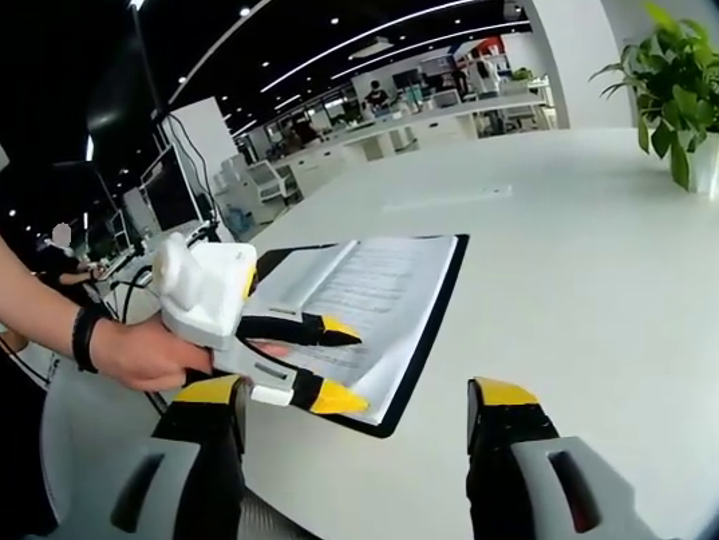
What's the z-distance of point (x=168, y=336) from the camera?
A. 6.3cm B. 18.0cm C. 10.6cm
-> B
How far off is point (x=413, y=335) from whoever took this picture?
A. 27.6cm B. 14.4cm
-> A
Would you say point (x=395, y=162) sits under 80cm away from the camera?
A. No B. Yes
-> A
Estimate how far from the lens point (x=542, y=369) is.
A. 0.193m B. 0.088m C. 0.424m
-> A
